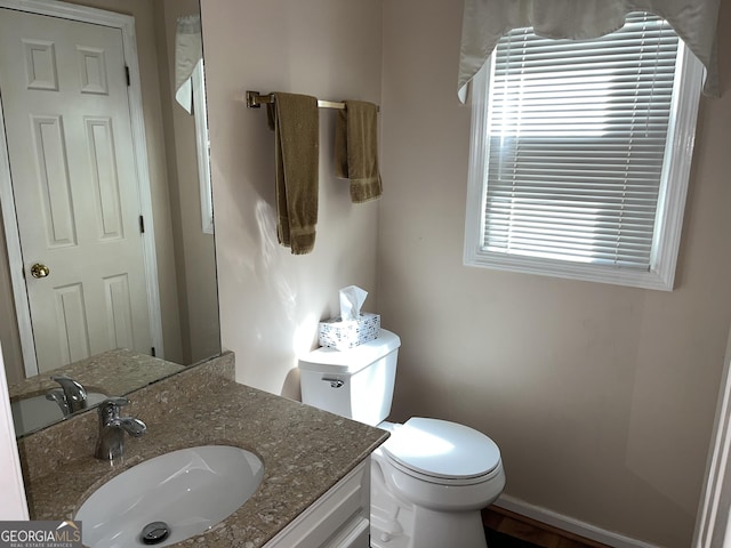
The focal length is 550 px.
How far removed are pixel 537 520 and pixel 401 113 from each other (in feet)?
6.00

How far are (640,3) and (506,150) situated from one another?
633mm

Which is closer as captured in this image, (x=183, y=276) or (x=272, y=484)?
(x=272, y=484)

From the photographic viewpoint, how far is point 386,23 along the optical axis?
7.45ft

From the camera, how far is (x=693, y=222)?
1.82 metres

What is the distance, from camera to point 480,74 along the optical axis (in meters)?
2.11

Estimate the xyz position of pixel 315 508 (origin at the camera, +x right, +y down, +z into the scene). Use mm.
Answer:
(-109, 517, 1201)

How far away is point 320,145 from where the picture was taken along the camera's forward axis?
2014mm

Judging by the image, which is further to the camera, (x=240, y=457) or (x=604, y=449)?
(x=604, y=449)

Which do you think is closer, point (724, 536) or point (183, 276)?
point (724, 536)

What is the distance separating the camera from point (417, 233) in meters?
2.38

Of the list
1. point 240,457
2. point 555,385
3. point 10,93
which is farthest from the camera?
point 555,385

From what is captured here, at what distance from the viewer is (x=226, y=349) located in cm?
174

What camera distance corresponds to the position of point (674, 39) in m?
1.78

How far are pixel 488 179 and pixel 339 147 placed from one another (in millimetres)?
618

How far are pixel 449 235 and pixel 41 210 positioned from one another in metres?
1.53

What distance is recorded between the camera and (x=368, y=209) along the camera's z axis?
2.39 m

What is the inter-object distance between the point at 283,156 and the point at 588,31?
1.11 m

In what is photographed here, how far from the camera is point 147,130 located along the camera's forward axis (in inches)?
55.6

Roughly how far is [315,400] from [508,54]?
4.91 feet

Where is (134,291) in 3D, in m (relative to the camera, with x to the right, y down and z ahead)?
(-0.61, 0.05, 1.43)

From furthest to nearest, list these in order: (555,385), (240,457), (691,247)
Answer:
1. (555,385)
2. (691,247)
3. (240,457)

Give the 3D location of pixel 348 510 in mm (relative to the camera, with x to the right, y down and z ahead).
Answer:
(-41, 584, 1345)
